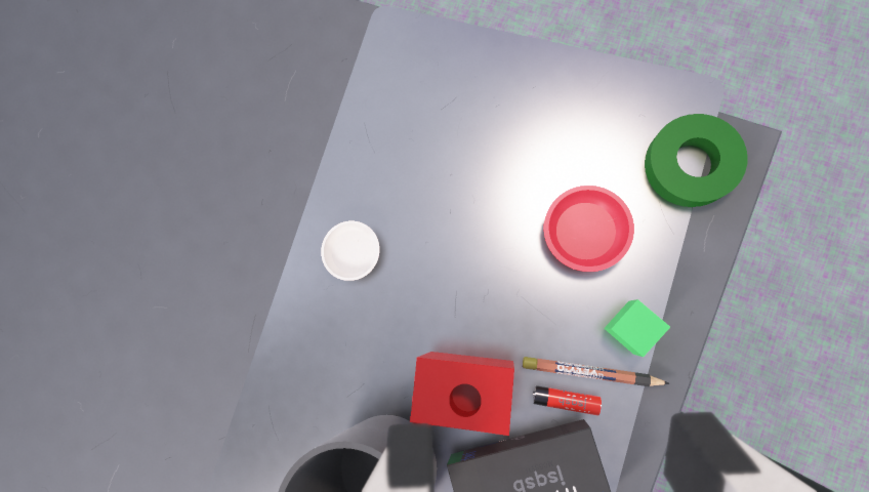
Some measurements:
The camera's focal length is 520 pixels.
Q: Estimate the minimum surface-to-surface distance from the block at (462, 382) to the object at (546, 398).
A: About 1.7 centimeters
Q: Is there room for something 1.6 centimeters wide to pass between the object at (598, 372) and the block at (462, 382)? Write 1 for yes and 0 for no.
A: 0
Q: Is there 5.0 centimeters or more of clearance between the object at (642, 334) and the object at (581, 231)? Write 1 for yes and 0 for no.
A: 0
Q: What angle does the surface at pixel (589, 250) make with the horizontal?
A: About 0 deg
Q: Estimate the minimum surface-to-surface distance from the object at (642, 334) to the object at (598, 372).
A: About 1.3 centimeters
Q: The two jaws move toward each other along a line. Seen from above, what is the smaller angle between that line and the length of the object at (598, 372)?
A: About 10 deg
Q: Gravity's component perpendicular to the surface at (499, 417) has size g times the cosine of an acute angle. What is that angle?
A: About 0 deg
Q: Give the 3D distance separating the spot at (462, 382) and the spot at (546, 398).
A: About 8.4 centimeters
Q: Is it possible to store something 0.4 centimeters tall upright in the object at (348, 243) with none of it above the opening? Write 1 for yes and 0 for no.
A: 1
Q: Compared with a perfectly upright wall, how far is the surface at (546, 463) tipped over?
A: About 90 deg
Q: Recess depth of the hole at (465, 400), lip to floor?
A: About 2.3 centimeters
